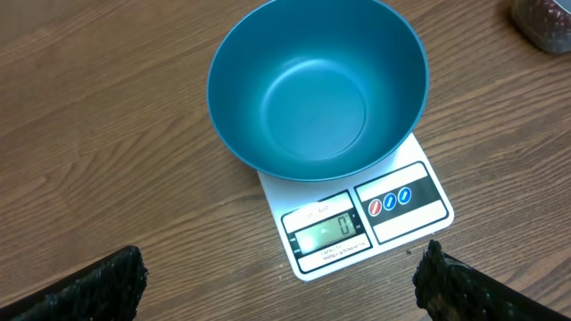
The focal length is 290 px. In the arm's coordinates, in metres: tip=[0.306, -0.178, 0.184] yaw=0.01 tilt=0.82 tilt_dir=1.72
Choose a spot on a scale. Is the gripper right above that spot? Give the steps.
Scale: pixel (348, 218)
Where the gripper would land: (312, 267)
Error right in the image ≈ 0.033 m
Error up in the image ≈ 0.043 m
Image right, in the arm's axes = (cos(yaw), sin(yaw)) = (cos(0.01), sin(0.01)) = (1.000, 0.010)
Image up, in the arm's axes = (-sin(yaw), cos(yaw)) = (-0.010, 1.000)
Move = error right · image right + error up · image up = 0.033 · (1.000, 0.010) + 0.043 · (-0.010, 1.000) = (0.033, 0.043) m
New position = tip + move = (0.306, -0.178) + (0.033, 0.043) = (0.339, -0.135) m
Length of the move = √(0.033² + 0.043²) = 0.054 m
Lined up (within 0.02 m)? 0.054 ≥ 0.02, so no
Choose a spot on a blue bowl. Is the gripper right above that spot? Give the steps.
Blue bowl: pixel (319, 74)
Where the gripper would land: (312, 267)
Error right in the image ≈ 0.012 m
Error up in the image ≈ 0.182 m
Image right, in the arm's axes = (cos(yaw), sin(yaw)) = (cos(0.01), sin(0.01)) = (1.000, 0.010)
Image up, in the arm's axes = (-sin(yaw), cos(yaw)) = (-0.010, 1.000)
Move = error right · image right + error up · image up = 0.012 · (1.000, 0.010) + 0.182 · (-0.010, 1.000) = (0.010, 0.182) m
New position = tip + move = (0.306, -0.178) + (0.010, 0.182) = (0.316, 0.004) m
Length of the move = √(0.010² + 0.182²) = 0.182 m
Lined up (within 0.02 m)? 0.182 ≥ 0.02, so no
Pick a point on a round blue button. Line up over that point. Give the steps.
Round blue button: pixel (389, 201)
Where the gripper would land: (312, 267)
Error right in the image ≈ 0.071 m
Error up in the image ≈ 0.056 m
Image right, in the arm's axes = (cos(yaw), sin(yaw)) = (cos(0.01), sin(0.01)) = (1.000, 0.010)
Image up, in the arm's axes = (-sin(yaw), cos(yaw)) = (-0.010, 1.000)
Move = error right · image right + error up · image up = 0.071 · (1.000, 0.010) + 0.056 · (-0.010, 1.000) = (0.070, 0.057) m
New position = tip + move = (0.306, -0.178) + (0.070, 0.057) = (0.376, -0.121) m
Length of the move = √(0.070² + 0.057²) = 0.090 m
Lined up to begin with (within 0.02 m)? 0.090 ≥ 0.02, so no
